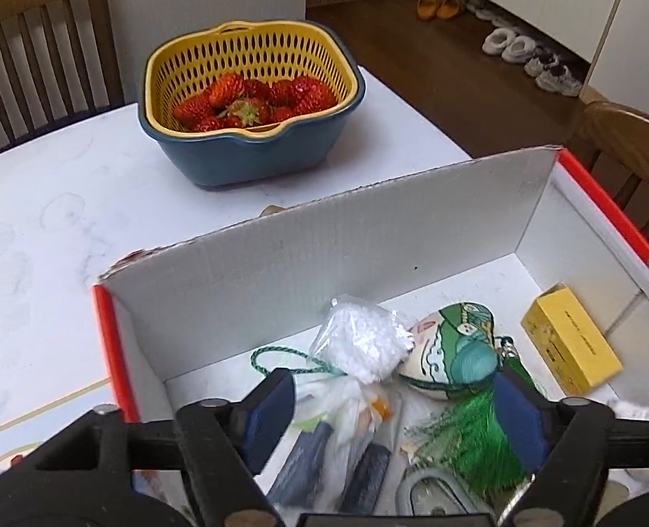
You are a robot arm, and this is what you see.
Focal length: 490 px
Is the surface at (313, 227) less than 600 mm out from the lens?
yes

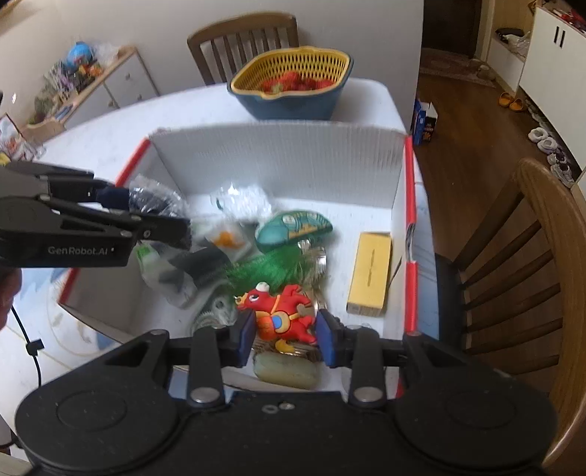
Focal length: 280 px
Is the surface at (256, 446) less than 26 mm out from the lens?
no

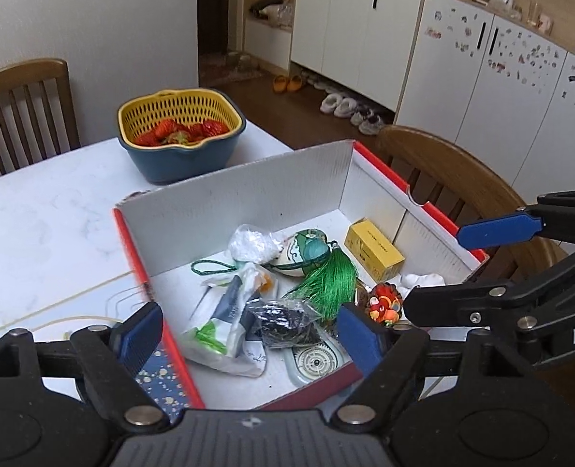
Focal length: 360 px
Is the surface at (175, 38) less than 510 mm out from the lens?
no

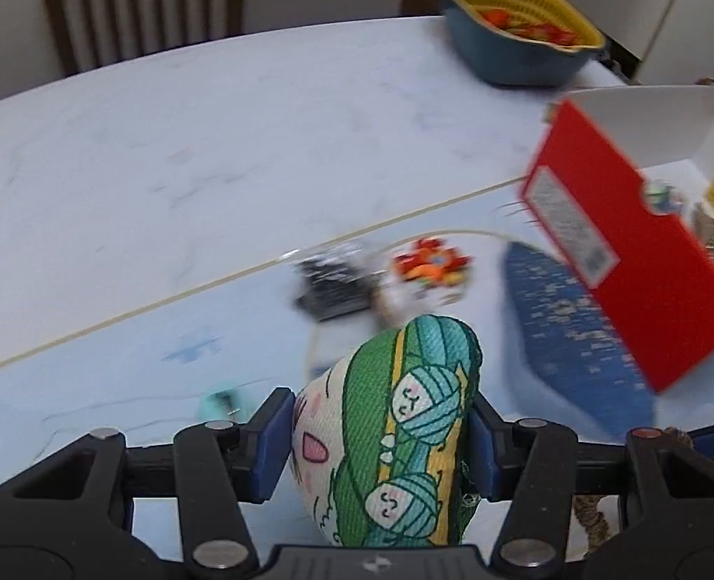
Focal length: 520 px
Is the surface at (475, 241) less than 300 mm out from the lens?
no

